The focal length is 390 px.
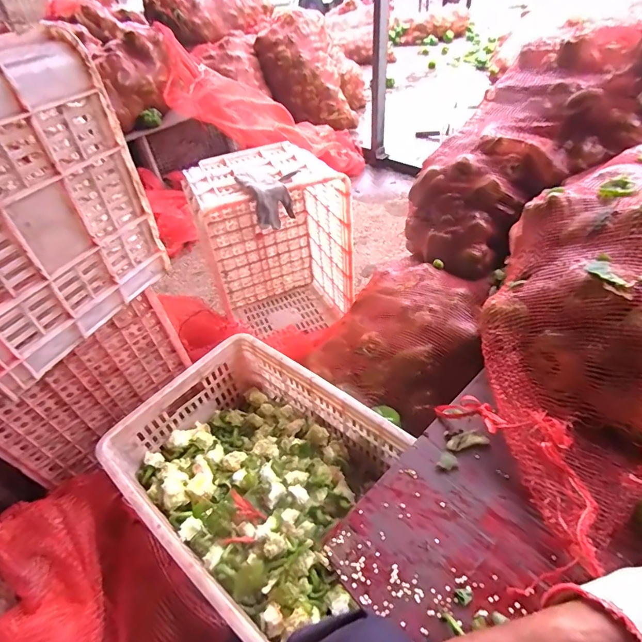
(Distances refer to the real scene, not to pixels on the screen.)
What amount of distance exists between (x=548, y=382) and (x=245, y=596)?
556 mm

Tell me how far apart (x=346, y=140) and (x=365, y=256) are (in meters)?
0.898

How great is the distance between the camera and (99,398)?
0.732m

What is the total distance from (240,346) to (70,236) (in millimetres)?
413

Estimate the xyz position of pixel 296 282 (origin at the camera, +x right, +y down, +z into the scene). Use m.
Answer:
(-0.084, -0.133, 1.326)

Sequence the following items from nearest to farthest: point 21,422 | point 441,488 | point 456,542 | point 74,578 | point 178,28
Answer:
point 456,542 < point 441,488 < point 74,578 < point 21,422 < point 178,28

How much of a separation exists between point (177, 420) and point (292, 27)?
202.3 centimetres

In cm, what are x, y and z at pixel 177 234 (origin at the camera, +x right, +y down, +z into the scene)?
(-58.3, -35.4, 157.8)

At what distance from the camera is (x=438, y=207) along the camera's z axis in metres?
0.882

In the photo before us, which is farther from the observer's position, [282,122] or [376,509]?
[282,122]

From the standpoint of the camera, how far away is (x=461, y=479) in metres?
0.527

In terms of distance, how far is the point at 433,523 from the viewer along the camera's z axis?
1.594 ft

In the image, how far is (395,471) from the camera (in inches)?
21.12

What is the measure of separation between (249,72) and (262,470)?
2048 millimetres

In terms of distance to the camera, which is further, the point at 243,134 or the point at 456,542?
the point at 243,134

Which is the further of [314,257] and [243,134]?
[243,134]

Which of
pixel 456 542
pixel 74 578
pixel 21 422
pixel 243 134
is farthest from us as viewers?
pixel 243 134

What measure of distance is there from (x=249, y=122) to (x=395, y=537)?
5.945 ft

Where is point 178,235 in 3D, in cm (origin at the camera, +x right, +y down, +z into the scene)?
(-58.0, -35.0, 158.0)

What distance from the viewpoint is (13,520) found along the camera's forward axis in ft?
2.046

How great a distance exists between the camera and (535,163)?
2.673 feet

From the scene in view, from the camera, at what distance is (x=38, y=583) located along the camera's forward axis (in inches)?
22.74

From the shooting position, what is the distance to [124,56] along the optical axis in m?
1.503
